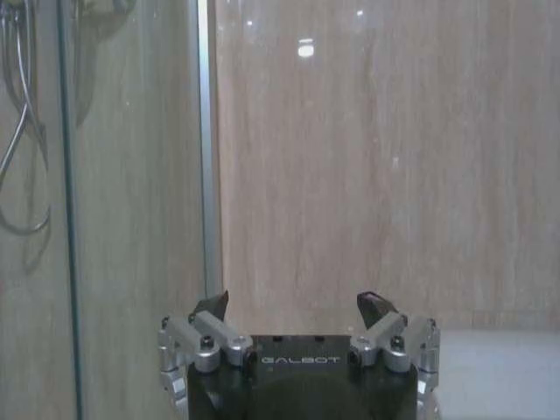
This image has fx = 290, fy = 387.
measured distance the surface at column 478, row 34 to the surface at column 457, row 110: 11.2 cm
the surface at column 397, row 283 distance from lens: 57.2 cm
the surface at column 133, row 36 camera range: 64.7 cm
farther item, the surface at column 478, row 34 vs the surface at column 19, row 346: the surface at column 19, row 346
